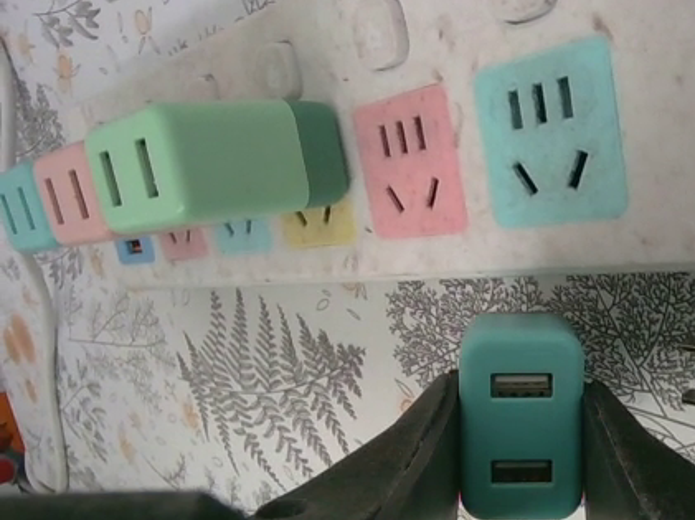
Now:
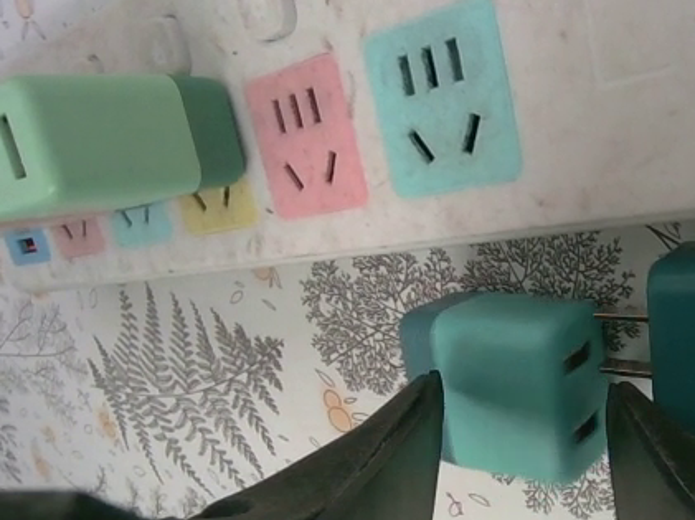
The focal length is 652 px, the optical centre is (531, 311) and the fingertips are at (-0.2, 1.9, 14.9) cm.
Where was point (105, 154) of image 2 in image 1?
[228, 176]
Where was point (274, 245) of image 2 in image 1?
[371, 262]
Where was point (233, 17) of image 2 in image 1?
[347, 46]
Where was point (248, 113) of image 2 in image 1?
[354, 136]
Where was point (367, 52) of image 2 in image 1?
[477, 85]
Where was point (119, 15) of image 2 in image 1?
[237, 39]
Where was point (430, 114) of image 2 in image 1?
[536, 148]
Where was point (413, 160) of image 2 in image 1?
[516, 192]
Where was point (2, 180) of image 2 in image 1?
[137, 198]
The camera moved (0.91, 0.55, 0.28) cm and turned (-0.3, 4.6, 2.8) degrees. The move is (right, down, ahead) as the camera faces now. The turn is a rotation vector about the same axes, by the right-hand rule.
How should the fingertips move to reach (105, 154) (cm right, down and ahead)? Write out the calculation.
Match in image 1: (228, 176)
Lens distortion: small
Corrected for the turn = (228, 176) rotated by (0.3, -4.6, -2.8) degrees = (155, 184)
Disparity in x = 155 - 105 = 50 px
Pixels from centre = 155 - 531 = -376 px
Depth = (focal length · move right - pixels from centre · move ahead) / disparity = (652 · 0.91 - (-376) · 0.28) / 50 = (593.32 - (-105.28)) / 50 = 698.6 / 50 = 14.0 cm
Right of the camera ≈ -9.3 cm
Down from the camera ≈ -3.4 cm
From the fingertips = (right, down, depth) - fingertips = (-9.3, -3.4, 14.0) - (-0.2, 1.9, 14.9) = (-9.1, -5.3, -0.9) cm
If I closed now, would that point be between the fingertips? no
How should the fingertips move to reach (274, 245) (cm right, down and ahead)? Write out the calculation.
Match in image 1: (371, 262)
Lens distortion: small
Corrected for the turn = (371, 262) rotated by (0.3, -4.6, -2.8) degrees = (312, 267)
Disparity in x = 312 - 274 = 38 px
Pixels from centre = 312 - 531 = -219 px
Depth = (focal length · move right - pixels from centre · move ahead) / disparity = (652 · 0.91 - (-219) · 0.28) / 38 = (593.32 - (-61.32)) / 38 = 654.64 / 38 = 17.2 cm
Right of the camera = (x - centre x) · depth / focal length = (274 - 531) · 17.2 / 652 = -6.8 cm
Down from the camera = (y - centre y) · depth / focal length = (245 - 311) · 17.2 / 652 = -1.7 cm
From the fingertips = (right, down, depth) - fingertips = (-6.8, -1.7, 17.2) - (-0.2, 1.9, 14.9) = (-6.6, -3.6, 2.3) cm
If I closed now, would that point be between the fingertips? no
